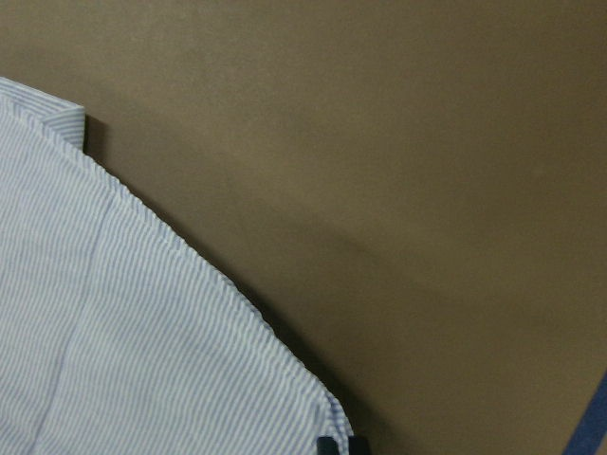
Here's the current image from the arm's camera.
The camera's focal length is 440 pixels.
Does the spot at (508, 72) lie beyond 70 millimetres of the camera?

yes

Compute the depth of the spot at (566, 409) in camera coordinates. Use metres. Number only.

0.166

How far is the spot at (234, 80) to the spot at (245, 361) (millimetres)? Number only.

125

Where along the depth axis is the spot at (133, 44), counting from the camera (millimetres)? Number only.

214

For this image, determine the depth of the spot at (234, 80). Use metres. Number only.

0.202

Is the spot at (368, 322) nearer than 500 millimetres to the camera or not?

yes

